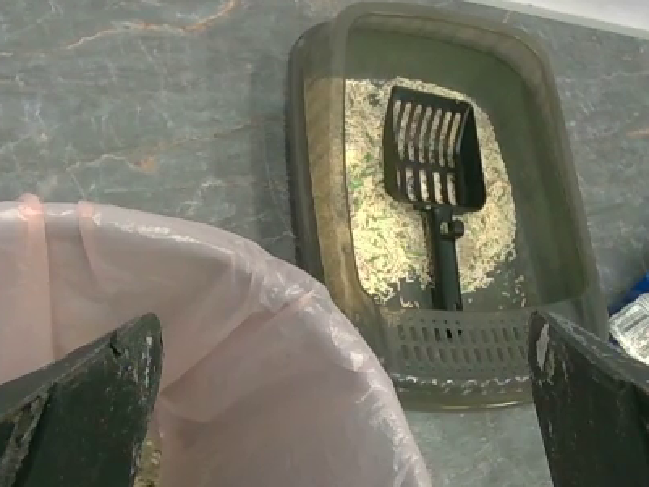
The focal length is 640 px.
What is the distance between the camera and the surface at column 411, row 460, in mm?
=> 217mm.
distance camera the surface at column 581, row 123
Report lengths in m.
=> That's 0.725m.
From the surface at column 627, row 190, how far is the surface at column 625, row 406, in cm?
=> Roughly 68.5cm.
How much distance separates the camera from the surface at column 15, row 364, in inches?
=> Somewhere near 10.6in.
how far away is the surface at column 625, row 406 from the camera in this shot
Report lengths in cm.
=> About 9.2cm from the camera.
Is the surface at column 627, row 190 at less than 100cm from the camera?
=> yes
